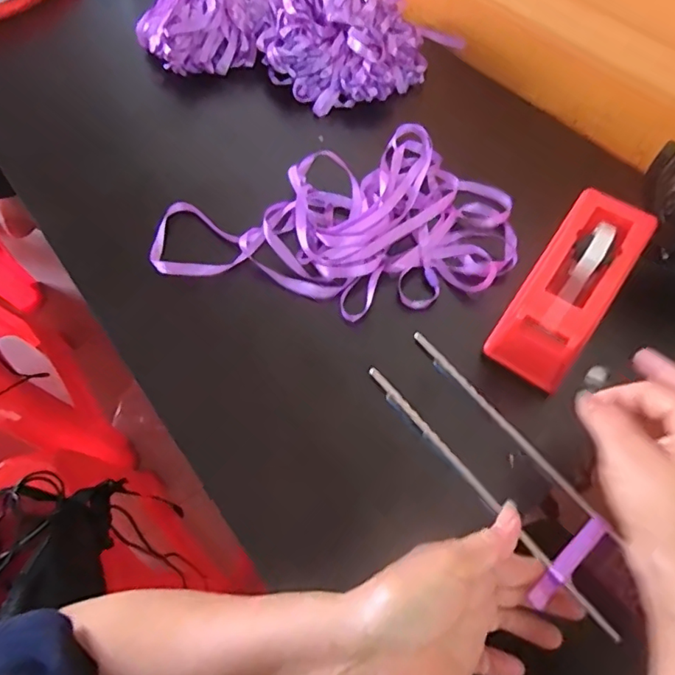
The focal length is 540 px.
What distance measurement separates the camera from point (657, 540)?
29.2 cm

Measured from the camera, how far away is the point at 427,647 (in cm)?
31.7

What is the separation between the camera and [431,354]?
0.449 meters

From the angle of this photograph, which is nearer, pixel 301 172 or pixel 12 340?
pixel 301 172

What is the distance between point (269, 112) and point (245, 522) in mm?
447

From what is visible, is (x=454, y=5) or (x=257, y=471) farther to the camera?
(x=454, y=5)

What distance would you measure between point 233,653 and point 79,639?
11.3 cm

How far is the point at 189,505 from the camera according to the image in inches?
44.18

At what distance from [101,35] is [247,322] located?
1.891ft

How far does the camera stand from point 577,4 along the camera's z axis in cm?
49.8

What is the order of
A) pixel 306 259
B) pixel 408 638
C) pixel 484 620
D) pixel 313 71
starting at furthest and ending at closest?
pixel 313 71 → pixel 306 259 → pixel 484 620 → pixel 408 638

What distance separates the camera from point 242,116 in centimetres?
61.4

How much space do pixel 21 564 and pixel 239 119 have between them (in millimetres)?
561

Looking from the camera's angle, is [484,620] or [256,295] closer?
[484,620]

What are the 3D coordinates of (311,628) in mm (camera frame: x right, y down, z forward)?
(-16, 160, 322)

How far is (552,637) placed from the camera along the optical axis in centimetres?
38.8

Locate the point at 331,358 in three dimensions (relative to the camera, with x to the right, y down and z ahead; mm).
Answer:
(-7, 17, 501)

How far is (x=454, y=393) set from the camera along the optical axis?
432 mm

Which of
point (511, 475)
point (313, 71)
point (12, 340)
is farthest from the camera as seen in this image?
point (12, 340)

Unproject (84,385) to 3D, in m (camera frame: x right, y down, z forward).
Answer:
(-0.587, 0.108, 1.234)

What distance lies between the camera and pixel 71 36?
2.398 feet

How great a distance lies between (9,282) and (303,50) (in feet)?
3.795

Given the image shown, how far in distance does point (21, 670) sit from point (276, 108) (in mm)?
558
